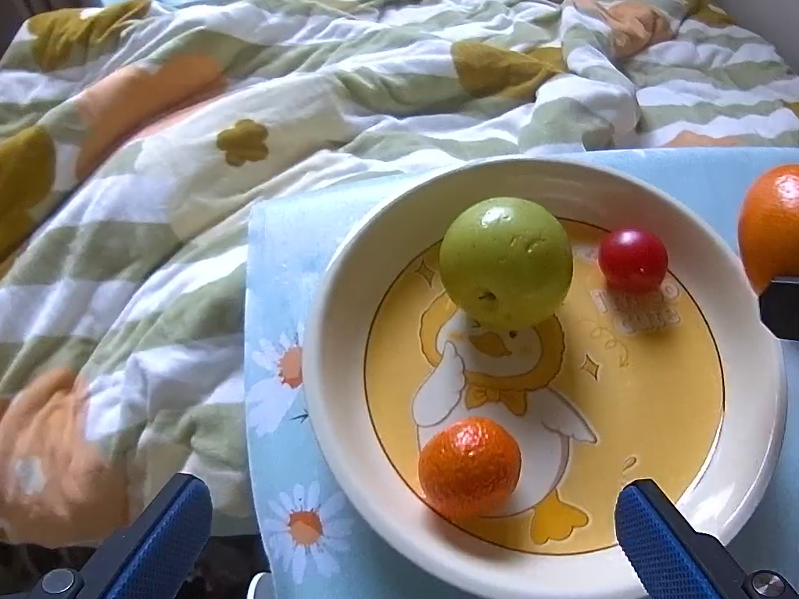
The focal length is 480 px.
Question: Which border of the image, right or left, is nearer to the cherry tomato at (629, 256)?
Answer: right

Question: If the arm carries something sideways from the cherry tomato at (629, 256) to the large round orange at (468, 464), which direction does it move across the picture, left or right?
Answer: left

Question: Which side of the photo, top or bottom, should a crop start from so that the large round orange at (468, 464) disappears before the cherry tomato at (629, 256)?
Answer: bottom

